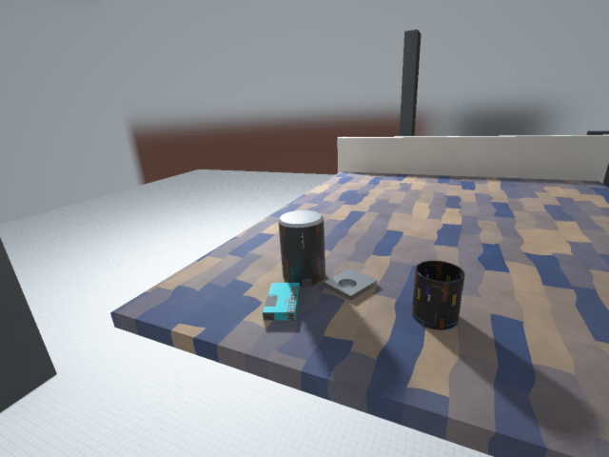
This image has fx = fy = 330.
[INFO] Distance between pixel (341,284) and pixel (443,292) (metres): 0.173
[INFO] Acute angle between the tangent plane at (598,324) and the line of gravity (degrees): 90
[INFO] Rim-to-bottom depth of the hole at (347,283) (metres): 0.006
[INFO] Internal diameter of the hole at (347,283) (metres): 0.030
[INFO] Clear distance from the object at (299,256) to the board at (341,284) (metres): 0.009
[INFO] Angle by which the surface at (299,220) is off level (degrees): 2
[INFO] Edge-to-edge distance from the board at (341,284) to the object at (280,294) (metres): 0.039
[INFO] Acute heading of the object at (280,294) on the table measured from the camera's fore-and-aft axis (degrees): 5
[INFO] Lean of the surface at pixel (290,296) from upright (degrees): 90
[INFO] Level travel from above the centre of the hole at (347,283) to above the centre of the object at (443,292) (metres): 0.136
